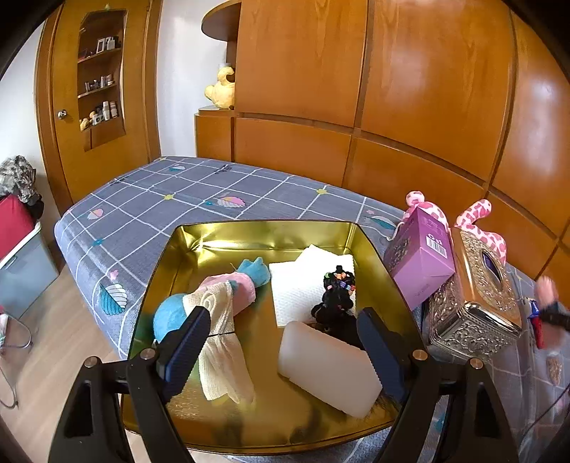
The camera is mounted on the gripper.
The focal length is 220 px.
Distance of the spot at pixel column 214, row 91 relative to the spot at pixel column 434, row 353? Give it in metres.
Around 0.926 metres.

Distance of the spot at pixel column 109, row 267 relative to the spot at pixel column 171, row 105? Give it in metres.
Around 1.649 metres.

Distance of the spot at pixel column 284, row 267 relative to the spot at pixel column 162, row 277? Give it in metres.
Around 0.163 metres.

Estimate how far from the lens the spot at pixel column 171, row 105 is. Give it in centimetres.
The camera is 128.8 centimetres from the spot at pixel column 171, row 105.

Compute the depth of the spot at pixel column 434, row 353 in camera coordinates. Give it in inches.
About 7.8 inches.

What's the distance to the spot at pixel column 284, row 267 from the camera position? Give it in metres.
Maybe 0.299 metres.

